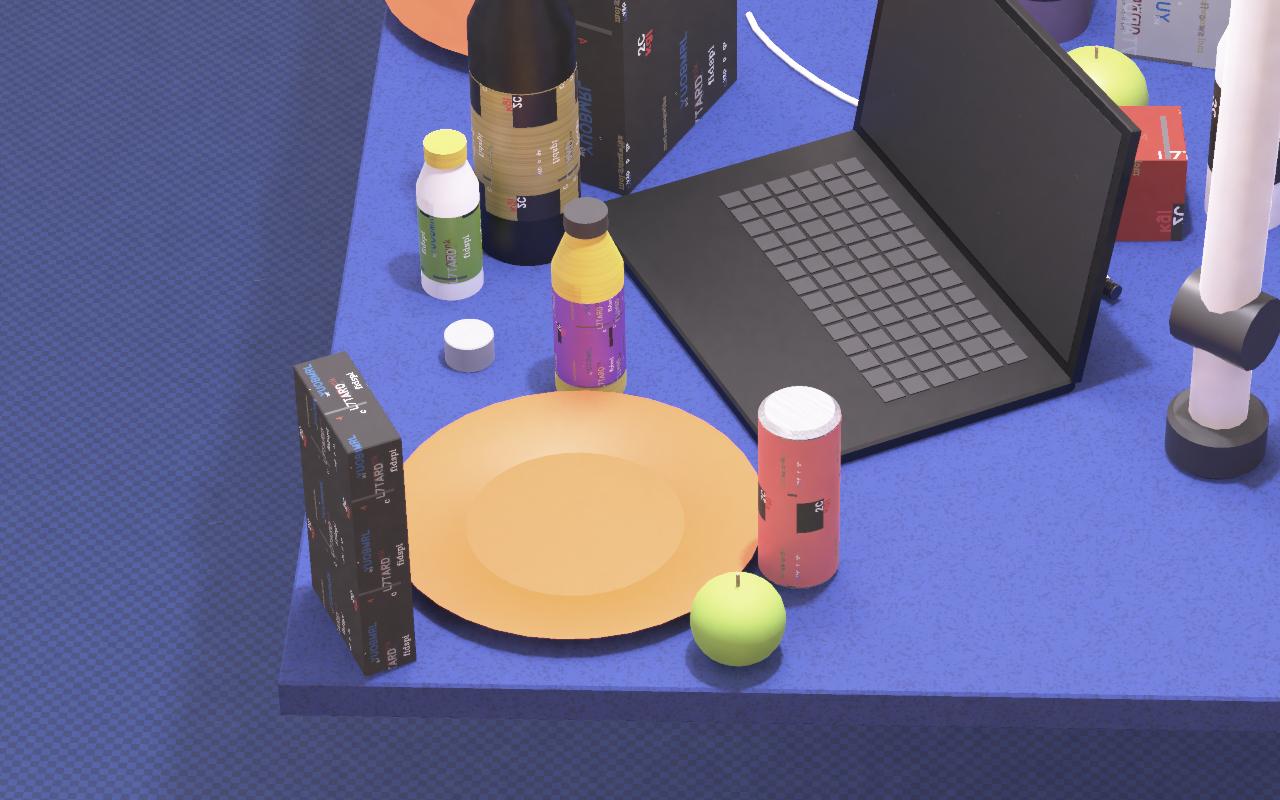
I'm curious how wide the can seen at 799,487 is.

roughly 0.05 m

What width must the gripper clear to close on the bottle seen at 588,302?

roughly 0.05 m

